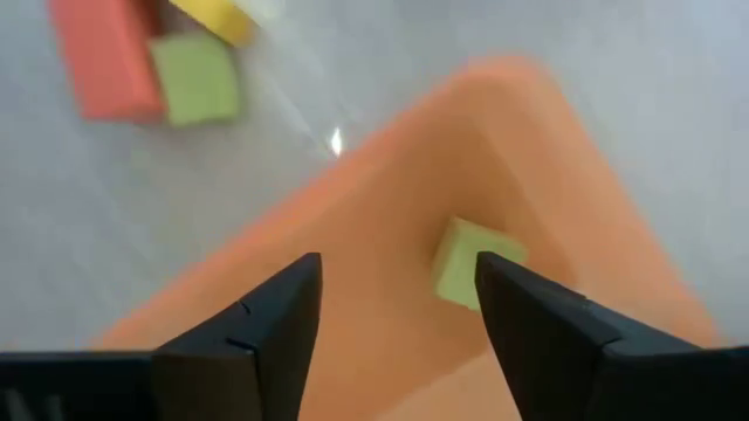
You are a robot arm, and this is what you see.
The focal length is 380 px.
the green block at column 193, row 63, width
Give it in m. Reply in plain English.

The breadth of the green block at column 193, row 63 is about 0.034 m.

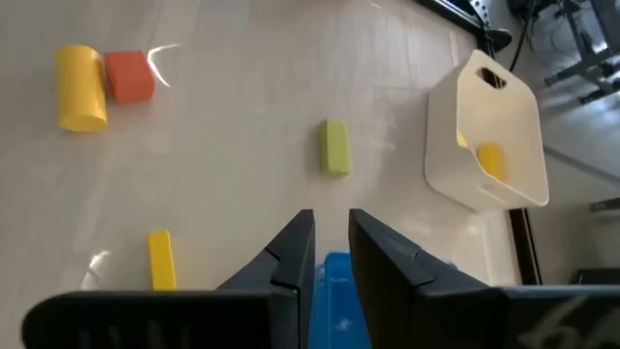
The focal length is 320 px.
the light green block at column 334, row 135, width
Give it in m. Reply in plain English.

The breadth of the light green block at column 334, row 135 is about 0.031 m.

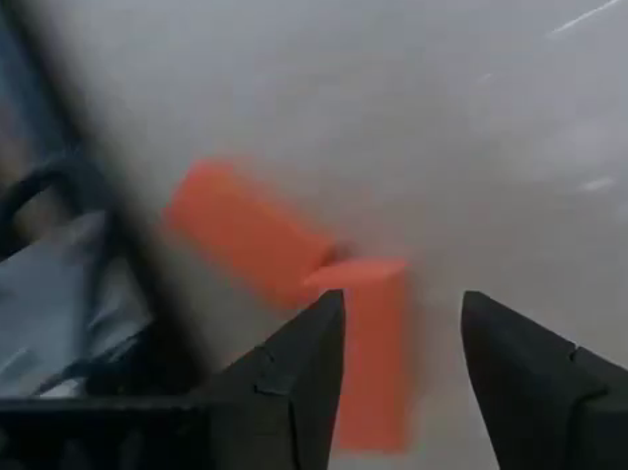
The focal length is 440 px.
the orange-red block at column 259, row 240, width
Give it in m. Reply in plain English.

The breadth of the orange-red block at column 259, row 240 is about 0.031 m.

